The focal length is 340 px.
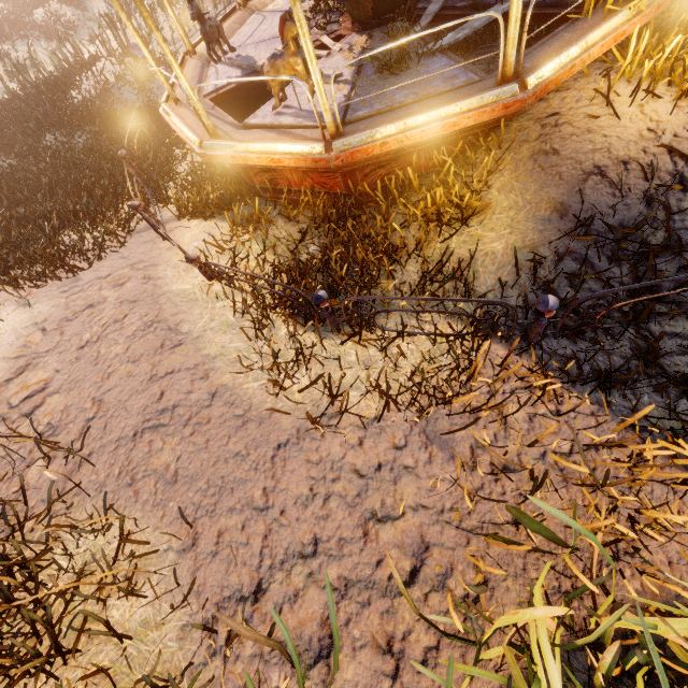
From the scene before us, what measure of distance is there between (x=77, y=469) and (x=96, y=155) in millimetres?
8426

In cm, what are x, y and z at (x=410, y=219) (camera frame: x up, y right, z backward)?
(163, 87, -452)

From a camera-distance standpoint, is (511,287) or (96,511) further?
(511,287)

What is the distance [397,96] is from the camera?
4230 mm

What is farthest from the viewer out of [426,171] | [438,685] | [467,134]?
[426,171]

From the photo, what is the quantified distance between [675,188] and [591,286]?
0.95 metres

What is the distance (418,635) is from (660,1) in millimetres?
6409

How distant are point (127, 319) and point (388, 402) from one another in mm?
3412

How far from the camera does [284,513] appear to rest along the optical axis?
2748 millimetres

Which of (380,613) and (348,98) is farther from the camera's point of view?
(348,98)

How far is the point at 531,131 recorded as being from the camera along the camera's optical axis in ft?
13.0

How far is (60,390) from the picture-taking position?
149 inches

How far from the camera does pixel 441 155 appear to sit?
14.3 ft

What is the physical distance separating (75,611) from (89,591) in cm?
13

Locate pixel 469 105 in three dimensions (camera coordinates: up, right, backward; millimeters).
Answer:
(2470, 1299, -3568)

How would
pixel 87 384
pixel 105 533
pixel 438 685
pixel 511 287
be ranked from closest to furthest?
pixel 438 685 → pixel 105 533 → pixel 511 287 → pixel 87 384

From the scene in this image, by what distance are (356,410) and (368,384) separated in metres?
0.29

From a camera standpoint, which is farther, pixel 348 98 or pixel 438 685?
pixel 348 98

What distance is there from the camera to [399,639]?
2.26m

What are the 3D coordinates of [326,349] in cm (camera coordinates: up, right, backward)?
(-6, -18, -345)

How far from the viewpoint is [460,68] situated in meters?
4.19

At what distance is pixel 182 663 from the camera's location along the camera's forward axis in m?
2.30

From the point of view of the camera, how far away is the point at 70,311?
15.6 feet
